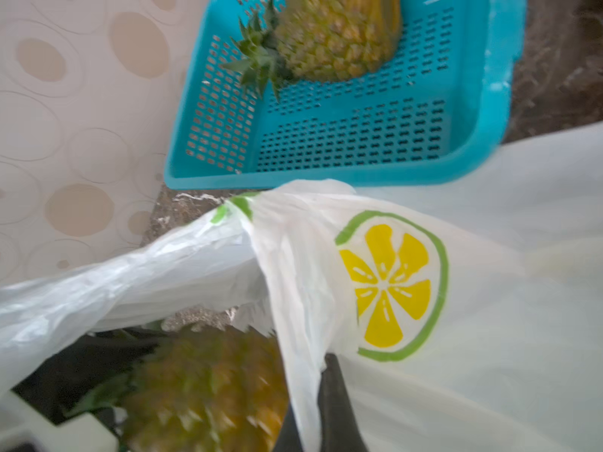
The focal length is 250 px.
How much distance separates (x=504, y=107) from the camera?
0.12 meters

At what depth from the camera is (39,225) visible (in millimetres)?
516

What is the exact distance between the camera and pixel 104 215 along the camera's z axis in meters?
0.58

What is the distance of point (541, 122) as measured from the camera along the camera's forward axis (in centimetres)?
19.1

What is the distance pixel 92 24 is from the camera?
479 mm

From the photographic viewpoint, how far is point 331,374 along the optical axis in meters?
0.08

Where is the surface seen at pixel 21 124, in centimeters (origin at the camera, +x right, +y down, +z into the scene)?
(-47.1, -16.1, 46.1)

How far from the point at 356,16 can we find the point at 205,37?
233 mm

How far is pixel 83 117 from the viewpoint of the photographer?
0.51 m

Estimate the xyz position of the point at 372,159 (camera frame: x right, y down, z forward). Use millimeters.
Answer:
(79, -69, 272)

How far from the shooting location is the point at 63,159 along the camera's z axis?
51.0cm

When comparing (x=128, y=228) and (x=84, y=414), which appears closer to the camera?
(x=84, y=414)

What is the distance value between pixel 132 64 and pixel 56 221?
0.33 meters

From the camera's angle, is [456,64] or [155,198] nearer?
[456,64]

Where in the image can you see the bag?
(392,286)

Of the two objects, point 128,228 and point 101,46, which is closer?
point 101,46

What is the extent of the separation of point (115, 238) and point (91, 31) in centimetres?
38.0

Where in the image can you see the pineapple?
[208,391]

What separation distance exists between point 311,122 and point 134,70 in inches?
17.23
